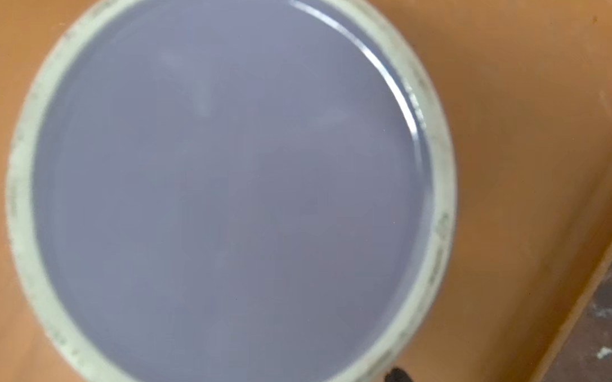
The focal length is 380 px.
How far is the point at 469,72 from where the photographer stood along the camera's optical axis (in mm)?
153

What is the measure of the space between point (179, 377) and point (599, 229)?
6.34 inches

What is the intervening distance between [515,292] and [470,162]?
2.00 inches

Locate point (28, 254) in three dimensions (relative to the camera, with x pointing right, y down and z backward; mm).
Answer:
(-49, 10, -65)

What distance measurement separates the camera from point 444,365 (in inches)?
6.07

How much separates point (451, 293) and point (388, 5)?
0.109 m

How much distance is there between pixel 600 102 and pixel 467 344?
105 millimetres

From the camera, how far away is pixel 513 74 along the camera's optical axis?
0.154 metres

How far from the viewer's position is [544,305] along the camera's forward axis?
0.507 feet

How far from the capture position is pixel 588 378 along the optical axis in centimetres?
16.1

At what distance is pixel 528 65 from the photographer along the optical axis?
15.4 centimetres

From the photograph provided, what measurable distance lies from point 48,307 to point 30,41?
0.410 ft

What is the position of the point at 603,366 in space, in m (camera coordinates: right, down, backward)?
(0.118, 0.065, -0.162)

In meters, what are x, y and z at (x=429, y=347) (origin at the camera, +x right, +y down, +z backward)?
(0.047, 0.057, -0.154)

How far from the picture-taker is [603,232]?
0.153m

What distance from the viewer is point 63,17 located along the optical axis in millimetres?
143

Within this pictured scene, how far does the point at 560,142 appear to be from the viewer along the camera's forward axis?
0.510 feet
